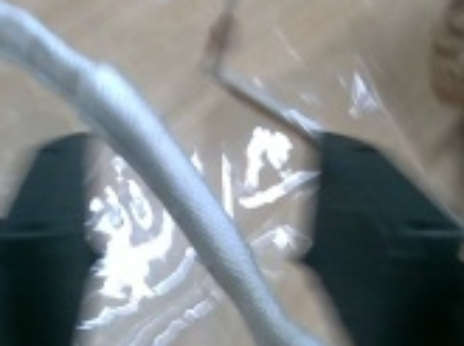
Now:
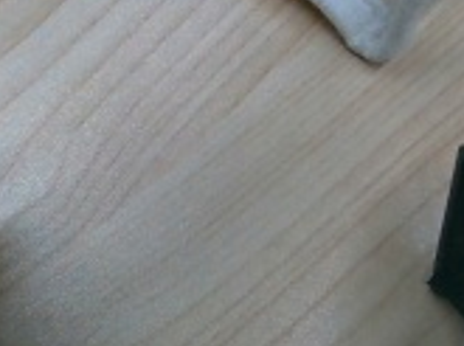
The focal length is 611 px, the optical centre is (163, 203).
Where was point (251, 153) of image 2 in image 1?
out of view
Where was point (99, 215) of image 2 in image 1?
out of view
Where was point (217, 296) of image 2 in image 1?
out of view
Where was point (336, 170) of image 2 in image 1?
out of view
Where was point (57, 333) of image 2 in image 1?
out of view
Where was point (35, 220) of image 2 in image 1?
out of view
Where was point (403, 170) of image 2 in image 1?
out of view
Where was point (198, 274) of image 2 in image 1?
out of view
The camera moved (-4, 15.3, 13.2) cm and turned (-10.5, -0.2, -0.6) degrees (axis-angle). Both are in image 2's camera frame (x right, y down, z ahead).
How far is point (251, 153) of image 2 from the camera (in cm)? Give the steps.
Match in image 1: out of view, so can't triangulate
Depth ≈ 11.1 cm
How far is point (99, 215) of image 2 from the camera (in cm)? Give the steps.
Match in image 1: out of view, so can't triangulate
Depth ≈ 10.6 cm
